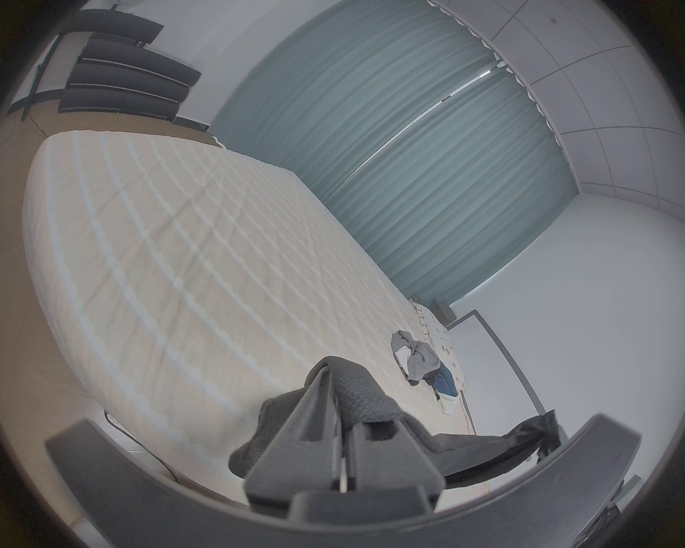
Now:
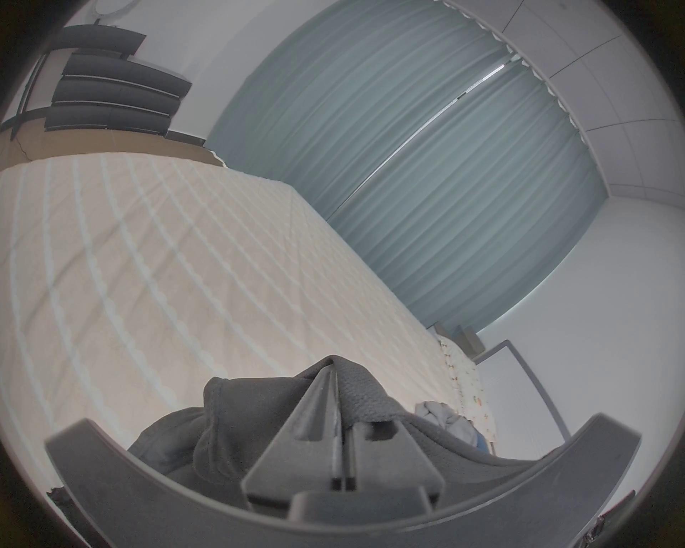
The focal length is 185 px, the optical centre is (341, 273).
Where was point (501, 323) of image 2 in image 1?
[471, 296]
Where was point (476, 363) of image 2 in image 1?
[448, 329]
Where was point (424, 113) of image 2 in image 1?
[409, 114]
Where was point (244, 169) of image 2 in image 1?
[247, 154]
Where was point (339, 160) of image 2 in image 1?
[334, 151]
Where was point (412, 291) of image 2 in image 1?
[394, 265]
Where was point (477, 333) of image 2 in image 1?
[450, 305]
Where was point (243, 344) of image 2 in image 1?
[290, 264]
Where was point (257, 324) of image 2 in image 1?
[294, 256]
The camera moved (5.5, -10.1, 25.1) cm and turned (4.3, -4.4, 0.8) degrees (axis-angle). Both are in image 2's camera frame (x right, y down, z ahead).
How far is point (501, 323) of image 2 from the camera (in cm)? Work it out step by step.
Same point in image 1: (471, 296)
Lens distortion: too large to triangulate
Estimated depth ≈ 132.2 cm
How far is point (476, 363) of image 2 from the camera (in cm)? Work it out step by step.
Same point in image 1: (448, 329)
Lens distortion: too large to triangulate
Estimated depth ≈ 120.7 cm
